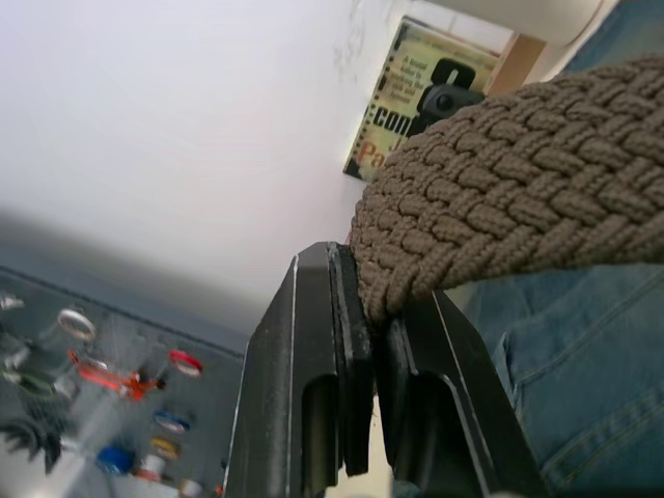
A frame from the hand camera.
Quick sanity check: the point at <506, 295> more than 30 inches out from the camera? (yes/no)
no
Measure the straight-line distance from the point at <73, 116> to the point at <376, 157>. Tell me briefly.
approx 24.6 inches
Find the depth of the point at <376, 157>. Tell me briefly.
About 27.1 inches.
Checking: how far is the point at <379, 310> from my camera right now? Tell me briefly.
The depth is 2.5 inches.
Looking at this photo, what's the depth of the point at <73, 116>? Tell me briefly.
About 32.0 inches.
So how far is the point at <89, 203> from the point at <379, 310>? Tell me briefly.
It's about 40.3 inches.
